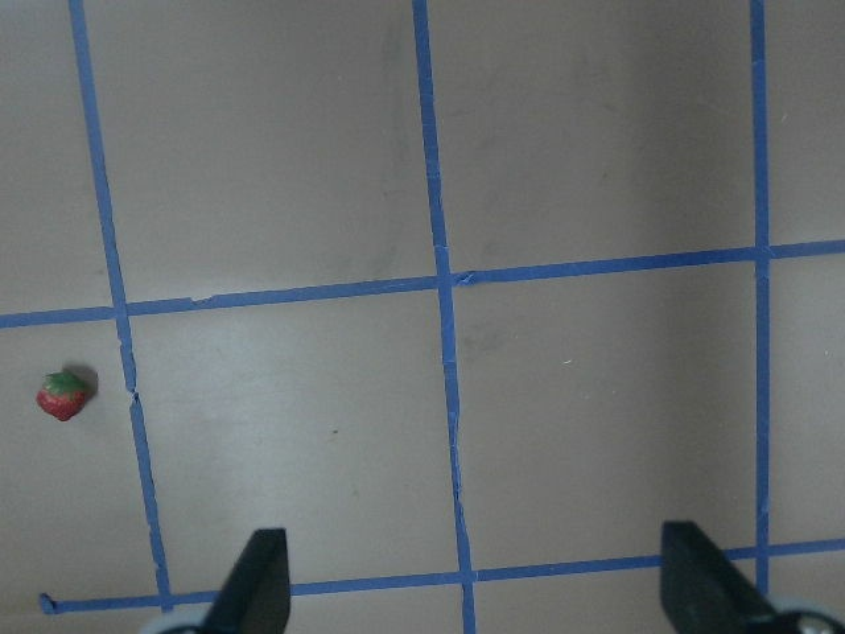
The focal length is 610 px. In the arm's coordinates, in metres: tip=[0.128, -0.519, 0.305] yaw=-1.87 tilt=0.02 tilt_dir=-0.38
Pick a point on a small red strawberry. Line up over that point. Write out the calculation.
Small red strawberry: pixel (62, 395)
Where the gripper would land: (444, 362)
Gap right in the picture ≈ -0.277 m
Gap up in the picture ≈ -0.012 m
Picture right, in the arm's axes = (cos(yaw), sin(yaw)) = (cos(-1.87), sin(-1.87)) = (-0.295, -0.956)
Picture up, in the arm's axes = (-sin(yaw), cos(yaw)) = (0.956, -0.295)
Move = gap right × picture right + gap up × picture up = -0.277 × (-0.295, -0.956) + (-0.012) × (0.956, -0.295) = (0.070, 0.268) m
Target = tip + move = (0.128, -0.519) + (0.070, 0.268) = (0.198, -0.251) m
Length of the move = √(0.070² + 0.268²) = 0.277 m
Lined up to begin with (within 0.02 m)? 0.277 ≥ 0.02, so no
